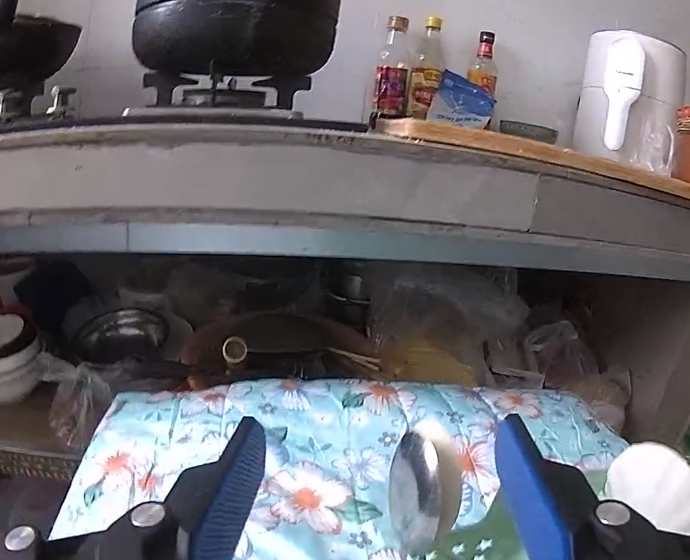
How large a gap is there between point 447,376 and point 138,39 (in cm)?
64.7

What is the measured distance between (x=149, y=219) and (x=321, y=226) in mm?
147

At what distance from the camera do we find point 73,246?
15.87 inches

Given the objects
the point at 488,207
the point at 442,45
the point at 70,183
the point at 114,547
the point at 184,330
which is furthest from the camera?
the point at 442,45

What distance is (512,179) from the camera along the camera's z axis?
0.397 meters

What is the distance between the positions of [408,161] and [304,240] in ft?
0.399

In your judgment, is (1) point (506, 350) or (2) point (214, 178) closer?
(2) point (214, 178)

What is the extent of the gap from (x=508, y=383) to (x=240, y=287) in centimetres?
48.9

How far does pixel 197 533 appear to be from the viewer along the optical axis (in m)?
0.071

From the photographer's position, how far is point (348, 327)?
2.509 feet

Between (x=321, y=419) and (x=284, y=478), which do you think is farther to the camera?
(x=321, y=419)

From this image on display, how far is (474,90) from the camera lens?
82.9 centimetres

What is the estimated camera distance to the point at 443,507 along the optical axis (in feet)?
0.580

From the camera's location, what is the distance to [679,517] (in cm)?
16.8

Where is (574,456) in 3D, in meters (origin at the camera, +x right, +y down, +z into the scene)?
(0.230, 0.176, 0.401)

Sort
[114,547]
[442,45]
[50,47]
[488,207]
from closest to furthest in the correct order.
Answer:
[114,547] < [488,207] < [50,47] < [442,45]

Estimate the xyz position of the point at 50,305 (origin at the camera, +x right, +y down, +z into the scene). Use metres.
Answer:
(-0.595, 0.040, 0.798)

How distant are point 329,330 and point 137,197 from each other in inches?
16.91

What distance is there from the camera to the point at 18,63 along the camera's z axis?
49.1cm

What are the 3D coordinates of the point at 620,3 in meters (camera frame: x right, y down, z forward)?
(0.673, -0.722, 0.869)

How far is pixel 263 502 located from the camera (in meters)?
0.334

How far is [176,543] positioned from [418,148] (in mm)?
357

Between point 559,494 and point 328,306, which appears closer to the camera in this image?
point 559,494
